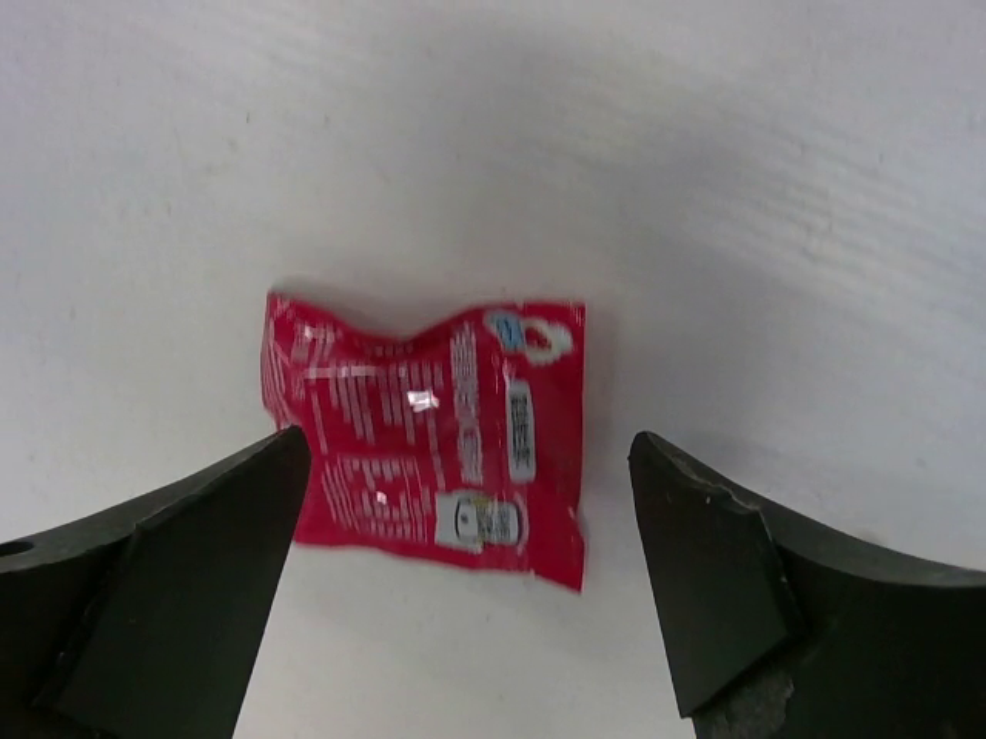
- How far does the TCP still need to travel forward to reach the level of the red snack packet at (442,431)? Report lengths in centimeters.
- about 1.6 cm
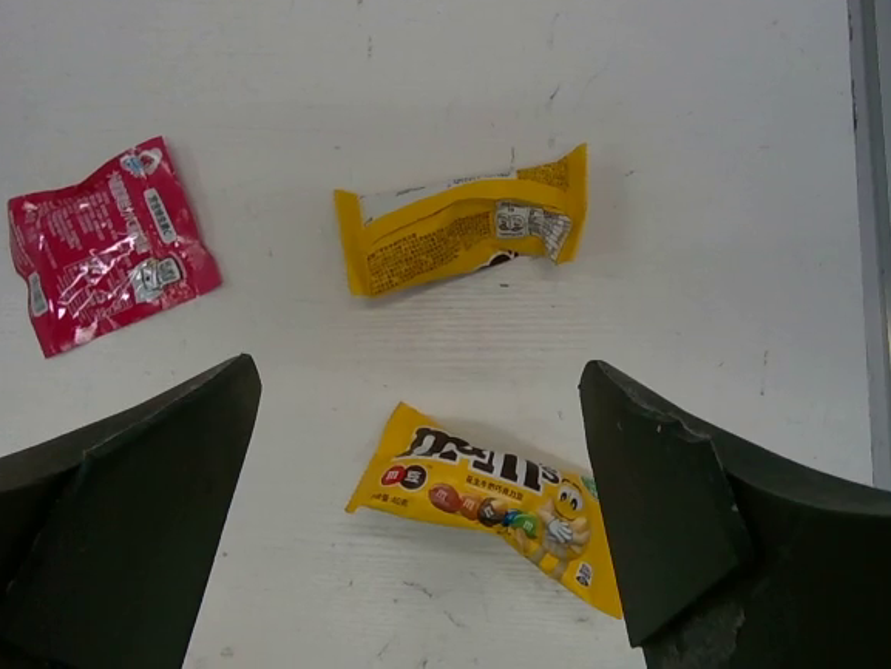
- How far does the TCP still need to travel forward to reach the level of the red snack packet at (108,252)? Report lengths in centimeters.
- about 14.4 cm
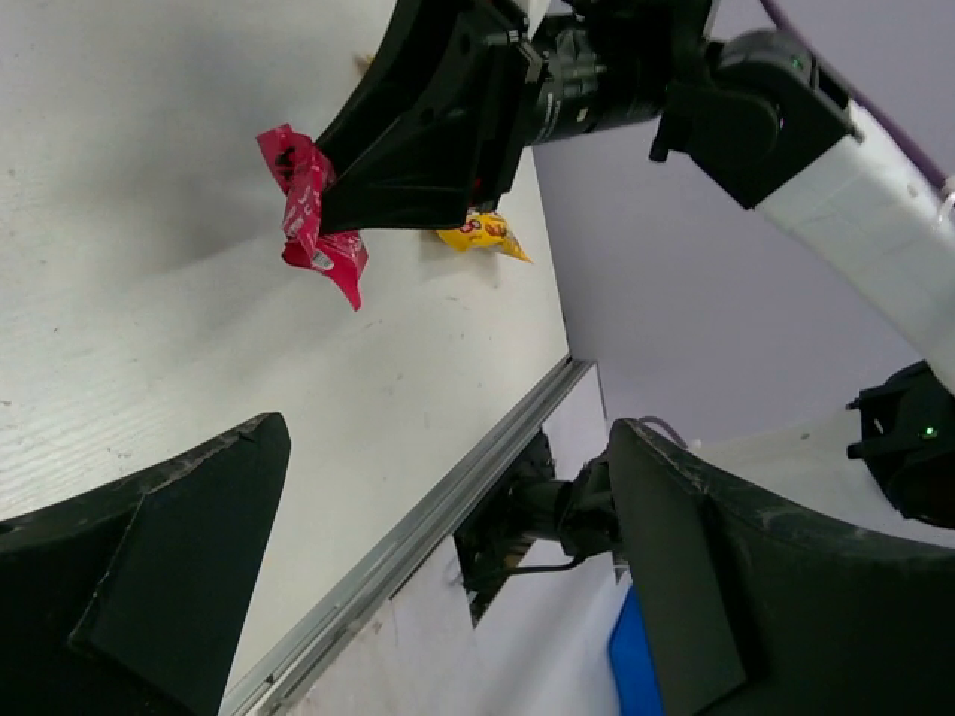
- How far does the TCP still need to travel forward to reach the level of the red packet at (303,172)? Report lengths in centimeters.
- about 15.6 cm
